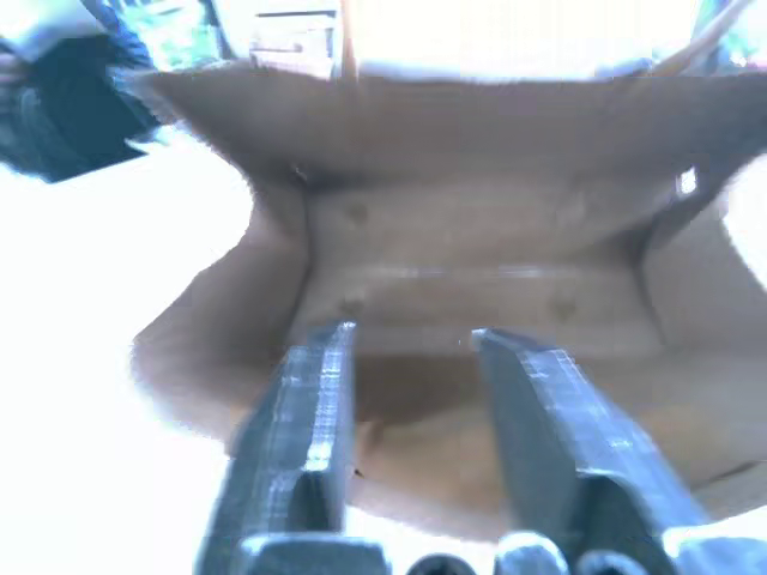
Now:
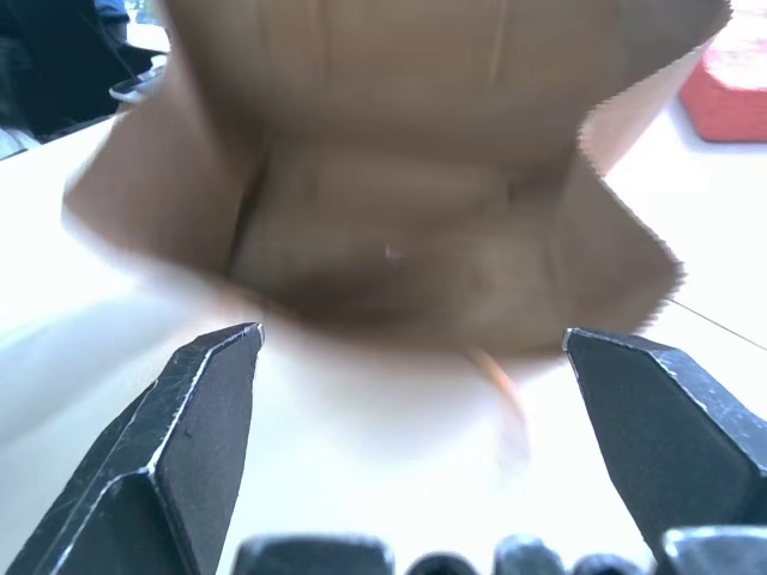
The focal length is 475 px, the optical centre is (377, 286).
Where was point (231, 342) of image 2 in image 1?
on the gripper
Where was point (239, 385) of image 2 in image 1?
on the gripper
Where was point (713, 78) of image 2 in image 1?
out of view
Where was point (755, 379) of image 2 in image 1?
out of view
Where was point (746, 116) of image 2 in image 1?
out of view
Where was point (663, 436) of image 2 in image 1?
on the gripper
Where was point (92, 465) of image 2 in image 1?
on the gripper
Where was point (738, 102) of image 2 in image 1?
out of view
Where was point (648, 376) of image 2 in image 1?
on the gripper
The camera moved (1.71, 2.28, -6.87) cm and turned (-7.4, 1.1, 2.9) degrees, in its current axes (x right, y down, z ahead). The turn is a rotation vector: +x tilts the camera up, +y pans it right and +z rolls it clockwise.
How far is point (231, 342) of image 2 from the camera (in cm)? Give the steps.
Match in image 1: it moves with the camera, so can't triangulate
Depth by eye: about 8.7 cm
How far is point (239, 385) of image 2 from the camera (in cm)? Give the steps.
Match in image 1: it moves with the camera, so can't triangulate
Depth by eye: about 8.7 cm
